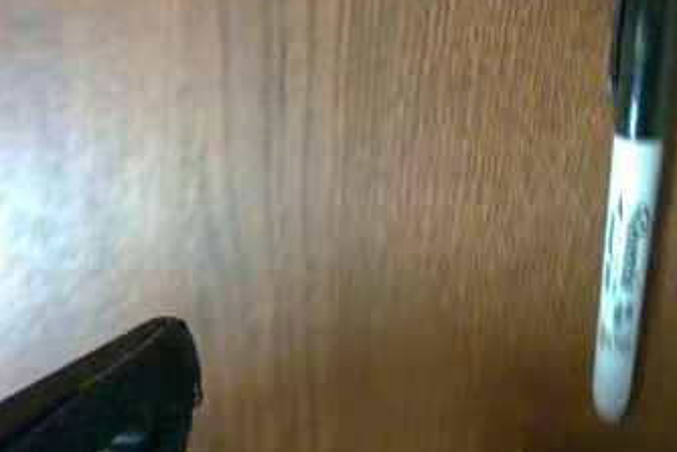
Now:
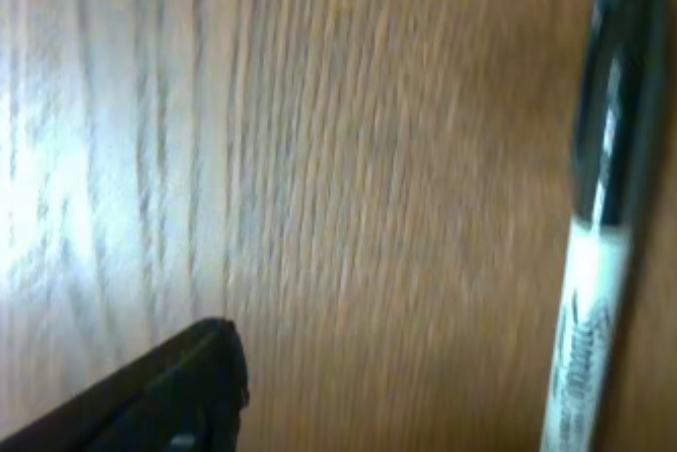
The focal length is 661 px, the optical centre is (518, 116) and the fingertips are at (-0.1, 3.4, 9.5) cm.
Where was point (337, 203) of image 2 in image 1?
[422, 136]
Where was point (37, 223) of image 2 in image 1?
[180, 170]
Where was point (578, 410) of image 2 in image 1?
[627, 297]
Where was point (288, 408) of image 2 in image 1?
[384, 317]
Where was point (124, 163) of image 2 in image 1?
[251, 111]
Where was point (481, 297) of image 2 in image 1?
[540, 210]
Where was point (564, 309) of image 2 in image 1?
[611, 213]
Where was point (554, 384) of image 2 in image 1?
[606, 278]
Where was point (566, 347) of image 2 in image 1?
[614, 245]
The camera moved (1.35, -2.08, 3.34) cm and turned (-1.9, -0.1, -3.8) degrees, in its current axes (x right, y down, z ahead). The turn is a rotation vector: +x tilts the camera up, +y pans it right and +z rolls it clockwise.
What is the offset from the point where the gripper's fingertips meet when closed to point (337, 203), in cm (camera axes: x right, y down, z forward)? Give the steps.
Same point in image 1: (422, 136)
Lens distortion: small
With the camera's turn undone = (422, 136) rotated by (1.9, 0.1, 3.8) degrees = (423, 108)
Disparity in y = 108 - 203 = -95 px
Pixels from centre = 108 - 116 = -8 px
Depth = (focal length * move down - pixels from centre * move ahead) / disparity = (661 * (-2.08) - (-8) * 3.34) / (-95) = (-1374.88 - (-26.72)) / (-95) = -1348.16 / (-95) = 14.2 cm
Right of the camera = (x - centre x) * depth / focal length = (337 - 518) * 14.2 / 661 = -3.9 cm
Down from the camera = (y - centre y) * depth / focal length = (203 - 116) * 14.2 / 661 = 1.9 cm
Offset = (right, down, depth) - fingertips = (-3.9, 1.9, 14.2) - (-0.1, 3.4, 9.5) = (-3.8, -1.5, 4.7) cm
Between the fingers? no
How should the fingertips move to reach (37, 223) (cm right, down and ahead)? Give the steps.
Same point in image 1: (180, 170)
Lens distortion: small
With the camera's turn undone = (180, 170) rotated by (1.9, 0.1, 3.8) degrees = (180, 126)
Disparity in x = 180 - 37 = 143 px
Pixels from centre = 180 - 518 = -338 px
Depth = (focal length * move right - pixels from centre * move ahead) / disparity = (661 * 1.35 - (-338) * 3.34) / 143 = (892.35 - (-1128.92)) / 143 = 2021.27 / 143 = 14.1 cm
Right of the camera = (x - centre x) * depth / focal length = (37 - 518) * 14.1 / 661 = -10.3 cm
Down from the camera = (y - centre y) * depth / focal length = (223 - 116) * 14.1 / 661 = 2.3 cm
Offset = (right, down, depth) - fingertips = (-10.3, 2.3, 14.1) - (-0.1, 3.4, 9.5) = (-10.2, -1.1, 4.6) cm
Between the fingers? no
